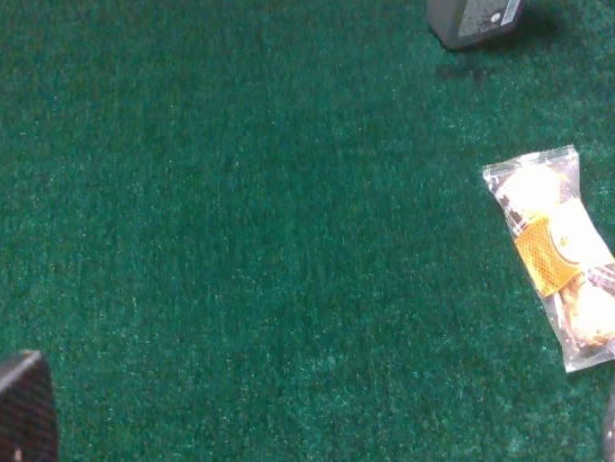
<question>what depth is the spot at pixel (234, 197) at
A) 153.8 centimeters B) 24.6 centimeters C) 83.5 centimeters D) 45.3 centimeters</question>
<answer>D</answer>
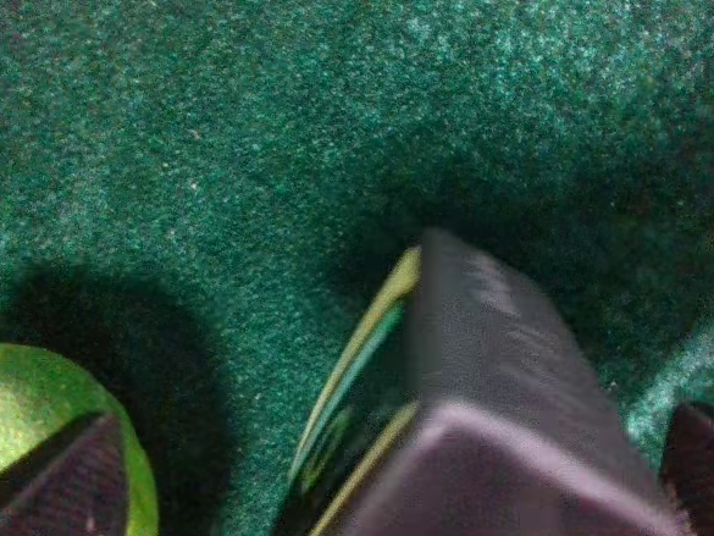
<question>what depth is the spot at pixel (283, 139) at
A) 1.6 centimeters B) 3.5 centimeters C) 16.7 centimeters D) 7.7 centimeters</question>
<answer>C</answer>
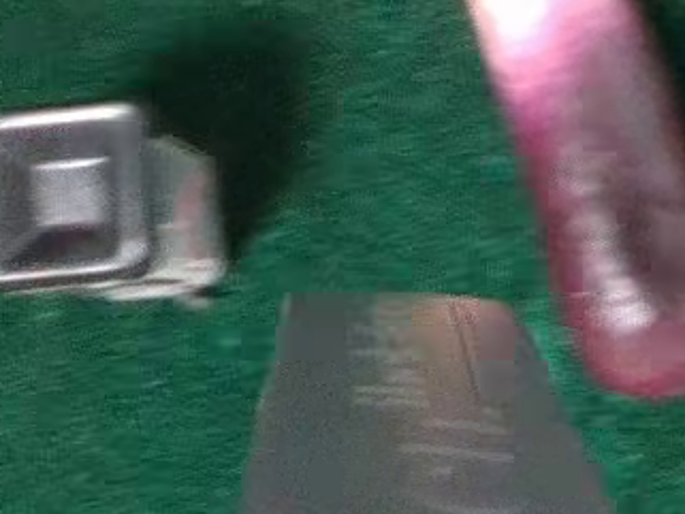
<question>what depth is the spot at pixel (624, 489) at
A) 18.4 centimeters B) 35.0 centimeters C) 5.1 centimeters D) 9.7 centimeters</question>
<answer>B</answer>
